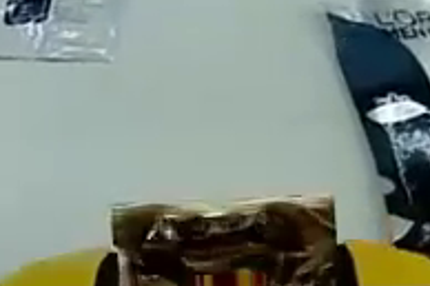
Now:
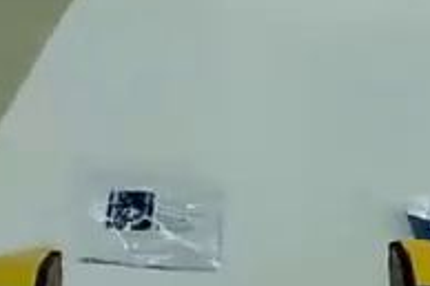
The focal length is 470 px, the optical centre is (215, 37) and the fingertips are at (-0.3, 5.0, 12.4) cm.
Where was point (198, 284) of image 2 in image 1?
[91, 76]
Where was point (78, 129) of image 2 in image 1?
out of view
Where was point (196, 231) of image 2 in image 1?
[92, 23]
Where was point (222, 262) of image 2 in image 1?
[118, 54]
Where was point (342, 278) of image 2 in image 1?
[248, 74]
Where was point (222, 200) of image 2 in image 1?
out of view
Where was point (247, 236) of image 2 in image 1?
[147, 27]
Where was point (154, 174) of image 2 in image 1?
out of view
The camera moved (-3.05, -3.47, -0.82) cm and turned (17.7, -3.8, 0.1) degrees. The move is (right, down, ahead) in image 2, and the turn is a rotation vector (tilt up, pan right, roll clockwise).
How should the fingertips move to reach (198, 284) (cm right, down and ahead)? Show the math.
In image 1: (91, 76)
Lens distortion: large, but it has little effect on this depth
Corrected for the turn = (91, 76) rotated by (-17.7, 3.8, -0.1) degrees = (116, 229)
Parallax in x = 116 - 198 = -82 px
Pixels from centre = 116 - 215 = -99 px
Depth = (focal length * move right - pixels from centre * move ahead) / parallax = (470 * (-3.05) - (-99) * (-0.82)) / (-82) = (-1433.5 - 81.18) / (-82) = -1514.68 / (-82) = 18.5 cm
Right of the camera: about -0.8 cm
Down from the camera: about 10.9 cm
From the fingertips = (right, down, depth) - fingertips = (-0.8, 10.9, 18.5) - (-0.3, 5.0, 12.4) = (-0.5, 5.9, 6.1) cm
Is that point where the fingertips would close? no
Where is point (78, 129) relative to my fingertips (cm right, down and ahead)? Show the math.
In image 1: out of view, so can't triangulate
Depth: about 25.8 cm
Right of the camera: about -7.9 cm
Down from the camera: about 5.3 cm
From the fingertips = (right, down, depth) - fingertips = (-7.9, 5.3, 25.8) - (-0.3, 5.0, 12.4) = (-7.6, 0.3, 13.4) cm
Is that point where the fingertips would close? no
